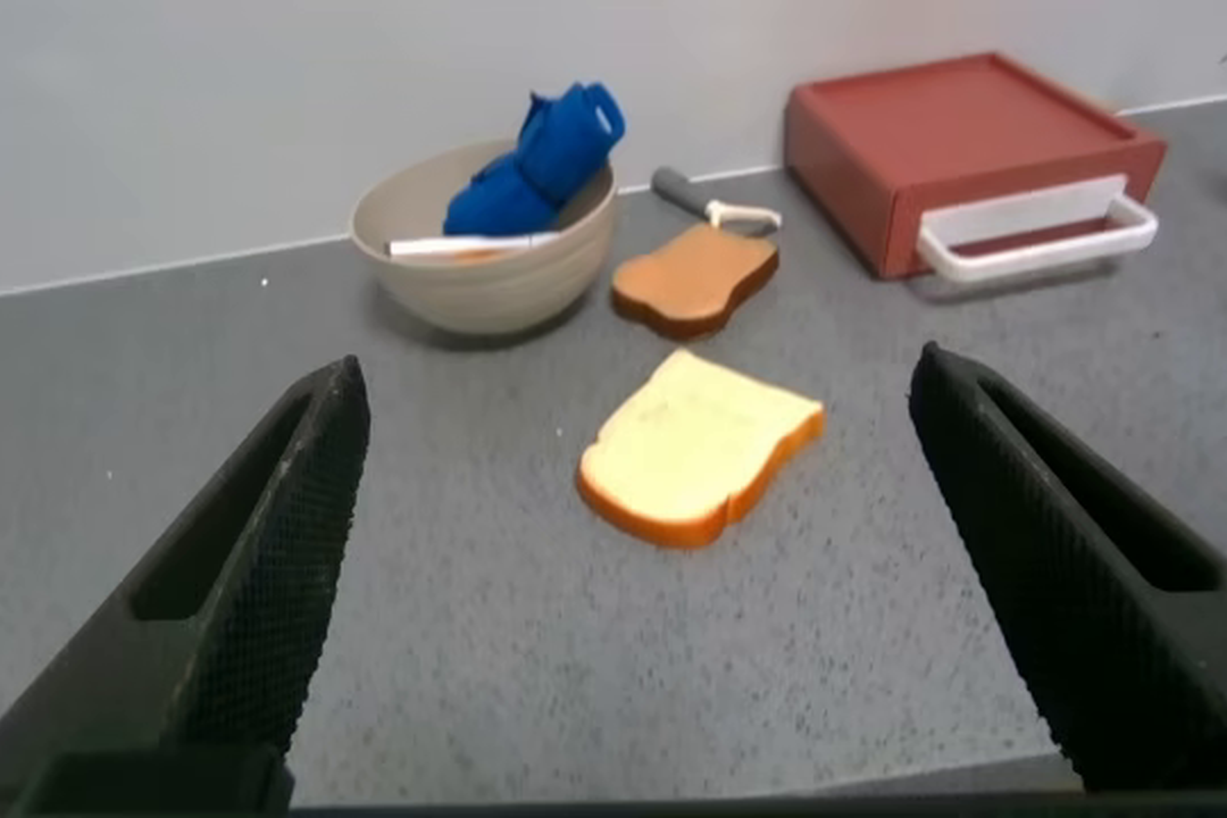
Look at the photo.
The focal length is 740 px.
Since the white bread slice won't move, the white handle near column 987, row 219 must go to the left in the image to meet it.
Looking at the image, the white handle is positioned relative to the white bread slice in this vertical direction: up.
